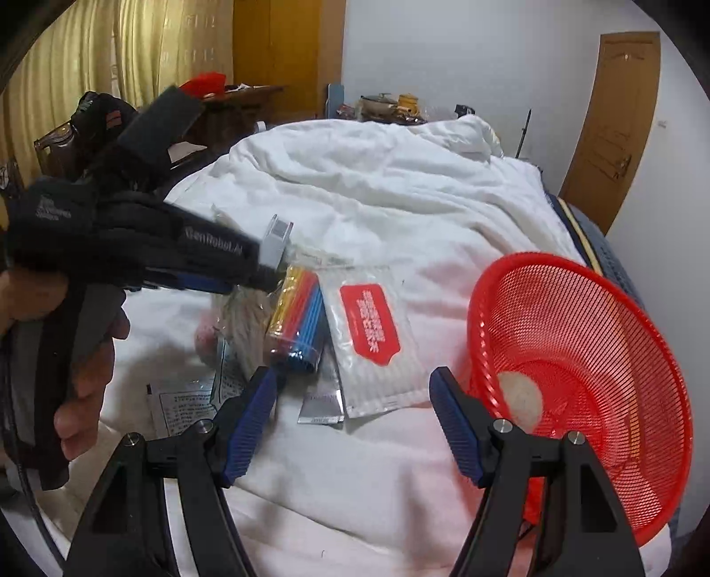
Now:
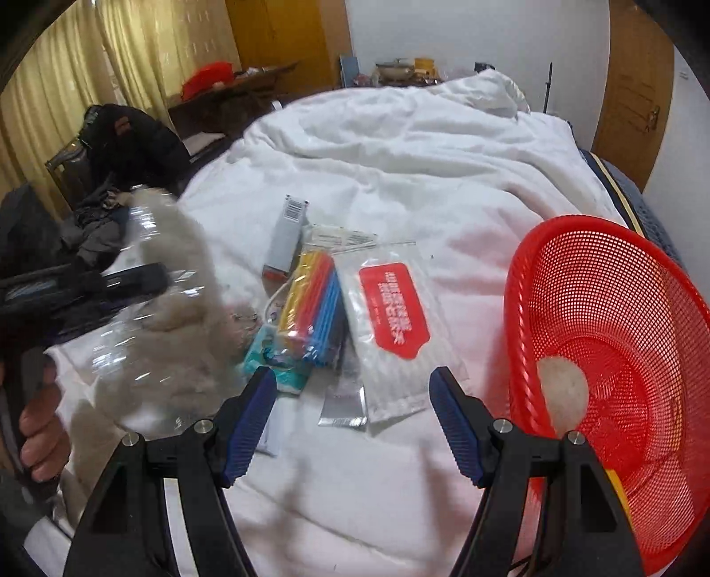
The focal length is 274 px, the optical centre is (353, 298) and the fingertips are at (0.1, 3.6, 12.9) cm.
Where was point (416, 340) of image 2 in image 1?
[389, 350]
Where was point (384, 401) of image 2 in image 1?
[361, 401]
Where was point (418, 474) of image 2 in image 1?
[392, 469]
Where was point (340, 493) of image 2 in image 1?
[322, 485]
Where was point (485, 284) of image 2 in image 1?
[448, 309]
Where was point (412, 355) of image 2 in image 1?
[385, 363]
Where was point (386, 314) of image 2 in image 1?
[363, 326]
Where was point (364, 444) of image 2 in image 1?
[344, 441]
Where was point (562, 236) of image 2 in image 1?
[520, 269]
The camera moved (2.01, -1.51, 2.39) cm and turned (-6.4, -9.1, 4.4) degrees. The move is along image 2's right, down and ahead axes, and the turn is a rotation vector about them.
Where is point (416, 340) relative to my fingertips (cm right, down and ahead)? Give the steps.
Same point in image 1: (389, 350)
Lens distortion: small
With the camera's turn undone = (389, 350) rotated by (6.4, 9.1, -4.4) degrees = (437, 315)
Parallax in y = 315 − 340 = -25 px
Pixels from centre = 315 − 298 = 17 px
Depth = (focal length × move down − pixels from centre × move ahead) ÷ parallax = (274 × (-1.51) − 17 × 2.39) ÷ (-25) = (-413.74 − 40.63) ÷ (-25) = -454.37 ÷ (-25) = 18.2 cm
Right of the camera ≈ 4.3 cm
Down from the camera ≈ 2.9 cm
Offset = (right, down, depth) − fingertips = (4.3, 2.9, 18.2) − (0.1, 3.6, 12.9) = (4.2, -0.7, 5.3) cm
Is that point where the fingertips would close? no
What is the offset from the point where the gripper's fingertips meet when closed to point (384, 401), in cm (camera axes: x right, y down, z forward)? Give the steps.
Same point in image 1: (361, 401)
Lens distortion: small
With the camera's turn undone = (361, 401) rotated by (6.4, 9.1, -4.4) degrees = (411, 366)
Parallax in y = 366 − 401 = -35 px
Pixels from centre = 366 − 298 = 68 px
Depth = (focal length × move down − pixels from centre × move ahead) ÷ parallax = (274 × (-1.51) − 68 × 2.39) ÷ (-35) = (-413.74 − 162.52) ÷ (-35) = -576.26 ÷ (-35) = 16.5 cm
Right of the camera ≈ 2.0 cm
Down from the camera ≈ 6.5 cm
Offset = (right, down, depth) − fingertips = (2.0, 6.5, 16.5) − (0.1, 3.6, 12.9) = (1.9, 2.9, 3.6) cm
Is that point where the fingertips would close? no
